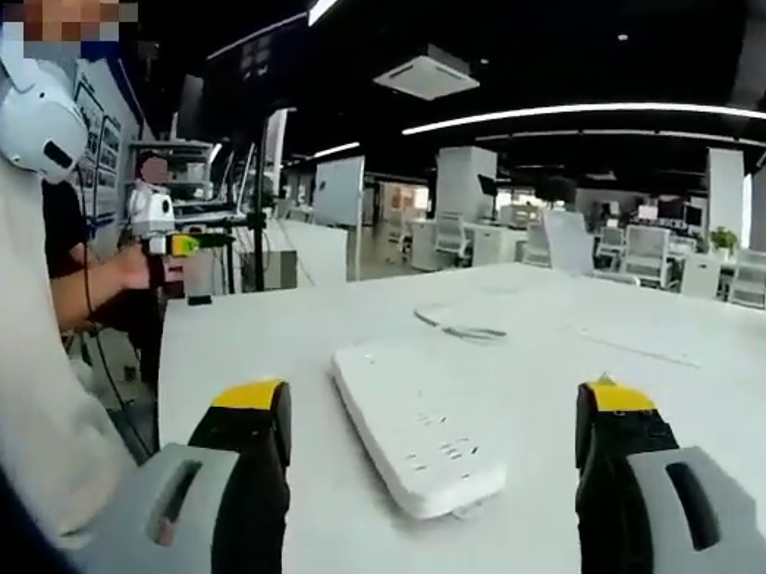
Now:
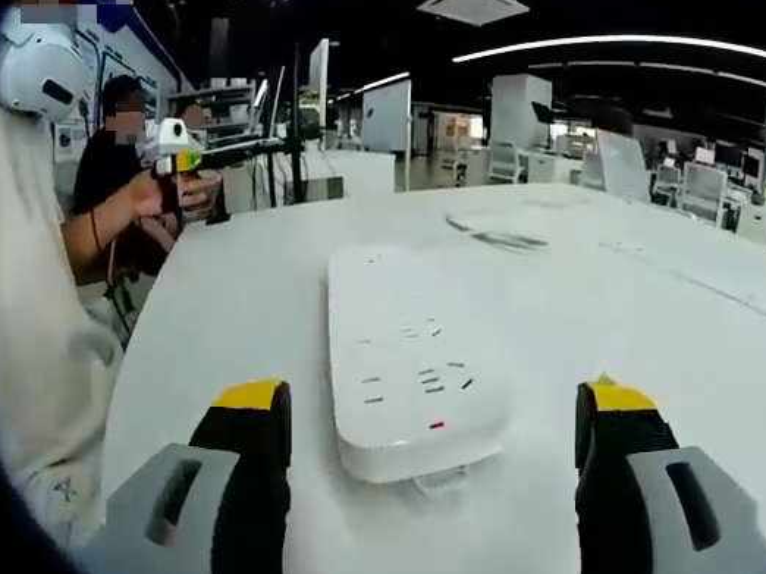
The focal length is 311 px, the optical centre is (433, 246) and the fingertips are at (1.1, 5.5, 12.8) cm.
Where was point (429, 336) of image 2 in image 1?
[439, 422]
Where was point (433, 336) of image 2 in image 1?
[442, 422]
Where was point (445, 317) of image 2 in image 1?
[447, 405]
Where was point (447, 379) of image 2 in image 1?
[461, 449]
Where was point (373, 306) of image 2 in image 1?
[391, 402]
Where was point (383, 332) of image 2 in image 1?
[407, 421]
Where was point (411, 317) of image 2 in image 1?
[423, 408]
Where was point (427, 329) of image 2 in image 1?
[437, 417]
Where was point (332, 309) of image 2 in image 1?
[356, 402]
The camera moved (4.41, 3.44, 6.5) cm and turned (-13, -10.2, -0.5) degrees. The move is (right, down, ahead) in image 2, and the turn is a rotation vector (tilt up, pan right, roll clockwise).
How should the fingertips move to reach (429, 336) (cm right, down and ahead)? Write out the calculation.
Match in image 1: (439, 422)
Lens distortion: significant, but it mostly cancels in the depth
Corrected for the turn = (439, 422) rotated by (13, 10.2, 0.5) degrees = (491, 341)
Parallax in x = 491 - 429 = 62 px
Pixels from centre = 491 - 433 = 58 px
Depth = (focal length * move right - pixels from centre * move ahead) / parallax = (311 * 4.41 - 58 * 6.5) / 62 = (1371.51 - 377) / 62 = 994.51 / 62 = 16.0 cm
Right of the camera ≈ -0.2 cm
Down from the camera ≈ 4.8 cm
Offset = (right, down, depth) - fingertips = (-0.2, 4.8, 16.0) - (1.1, 5.5, 12.8) = (-1.3, -0.7, 3.2) cm
Is that point where the fingertips would close? no
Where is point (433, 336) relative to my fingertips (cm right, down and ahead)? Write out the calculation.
Match in image 1: (442, 422)
Lens distortion: significant, but it mostly cancels in the depth
Corrected for the turn = (442, 422) rotated by (13, 10.2, 0.5) degrees = (494, 341)
Parallax in x = 494 - 433 = 61 px
Pixels from centre = 494 - 433 = 61 px
Depth = (focal length * move right - pixels from centre * move ahead) / parallax = (311 * 4.41 - 61 * 6.5) / 61 = (1371.51 - 396.5) / 61 = 975.01 / 61 = 16.0 cm
Right of the camera ≈ 0.0 cm
Down from the camera ≈ 4.8 cm
Offset = (right, down, depth) - fingertips = (0.0, 4.8, 16.0) - (1.1, 5.5, 12.8) = (-1.1, -0.7, 3.2) cm
Is that point where the fingertips would close? no
